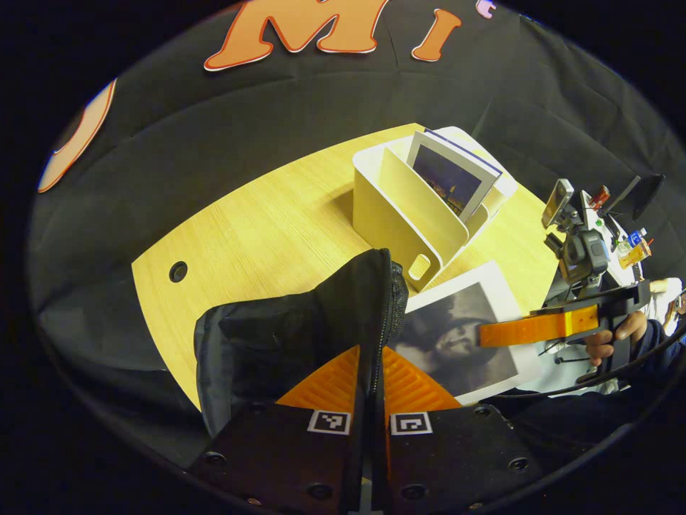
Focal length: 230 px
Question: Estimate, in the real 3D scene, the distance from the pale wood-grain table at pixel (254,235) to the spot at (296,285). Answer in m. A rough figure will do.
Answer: ~0.17 meters

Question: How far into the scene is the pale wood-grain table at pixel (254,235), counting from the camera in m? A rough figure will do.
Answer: ~0.50 meters

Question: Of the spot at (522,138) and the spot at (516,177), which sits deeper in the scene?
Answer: The spot at (516,177)

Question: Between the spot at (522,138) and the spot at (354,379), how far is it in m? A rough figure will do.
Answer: ~1.23 meters

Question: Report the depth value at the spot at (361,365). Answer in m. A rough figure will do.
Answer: ~0.11 meters

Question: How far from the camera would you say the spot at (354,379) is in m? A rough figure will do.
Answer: ~0.10 meters

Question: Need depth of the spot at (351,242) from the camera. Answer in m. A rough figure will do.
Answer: ~0.49 meters

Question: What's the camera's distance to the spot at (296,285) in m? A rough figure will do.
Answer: ~0.44 meters

